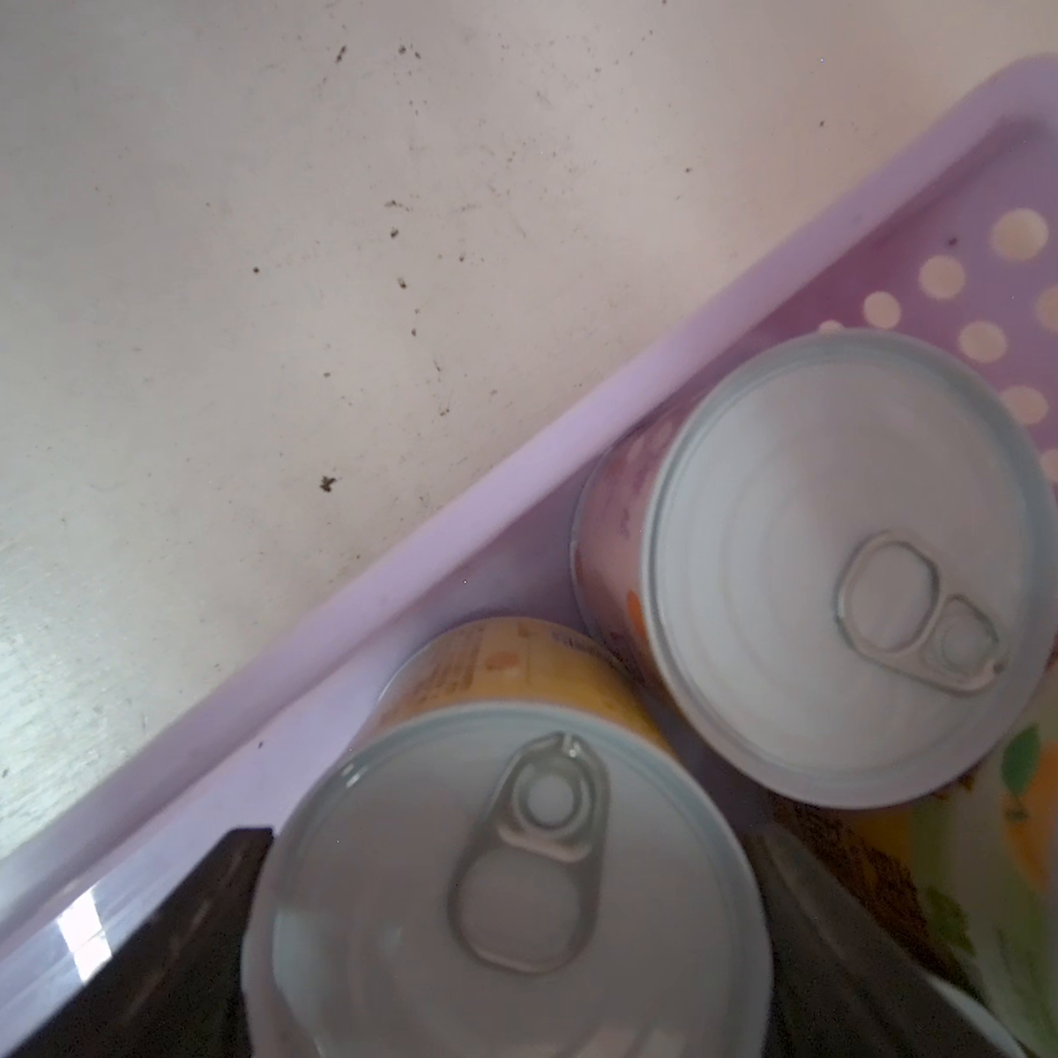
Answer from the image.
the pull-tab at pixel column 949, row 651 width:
0.018m.
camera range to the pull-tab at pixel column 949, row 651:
0.096m.
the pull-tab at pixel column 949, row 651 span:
0.029m.
